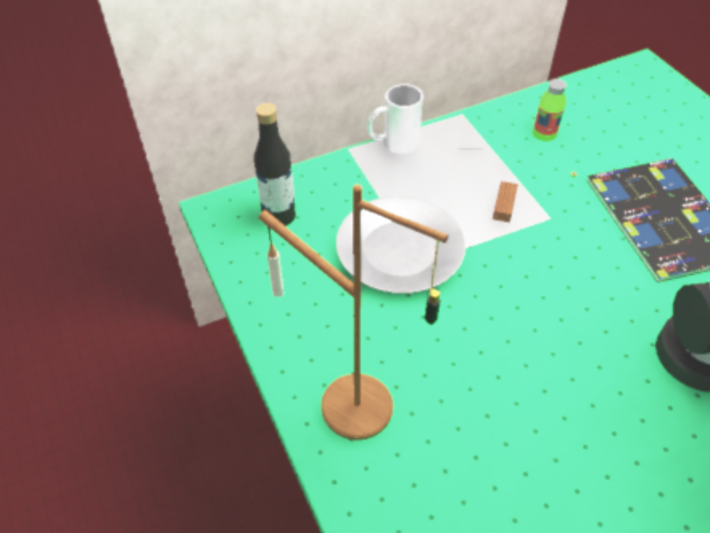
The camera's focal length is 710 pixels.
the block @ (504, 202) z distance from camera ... 1.2 m.
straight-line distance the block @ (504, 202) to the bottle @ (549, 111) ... 0.2 m.
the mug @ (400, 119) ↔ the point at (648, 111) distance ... 0.5 m.
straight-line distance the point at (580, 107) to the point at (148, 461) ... 1.3 m.
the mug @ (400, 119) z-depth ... 1.3 m.
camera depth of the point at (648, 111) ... 1.4 m.
